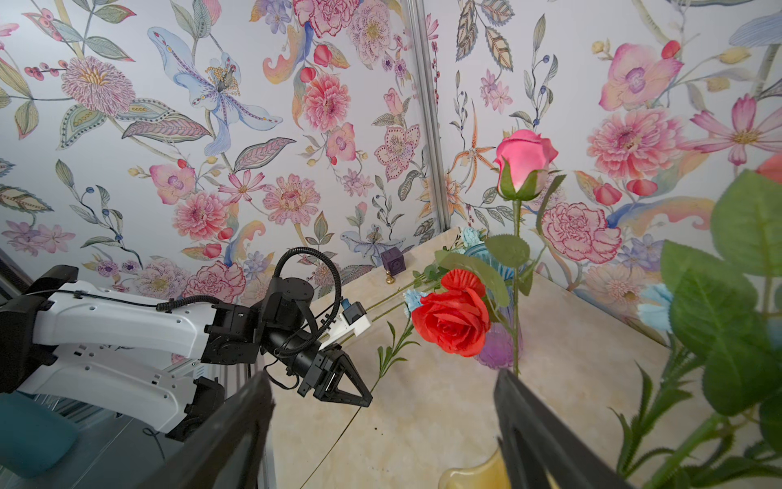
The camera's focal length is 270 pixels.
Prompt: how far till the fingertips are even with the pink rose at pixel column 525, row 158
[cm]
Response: About 18.6cm

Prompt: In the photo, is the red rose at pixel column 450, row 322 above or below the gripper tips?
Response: Above

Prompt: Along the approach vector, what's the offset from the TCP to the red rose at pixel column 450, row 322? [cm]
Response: About 15.8cm

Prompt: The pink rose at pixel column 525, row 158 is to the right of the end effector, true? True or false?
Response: True

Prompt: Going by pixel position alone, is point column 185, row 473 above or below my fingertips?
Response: Below

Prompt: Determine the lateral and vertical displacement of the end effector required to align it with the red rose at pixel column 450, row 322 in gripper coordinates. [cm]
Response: 7.1cm right; 11.8cm down

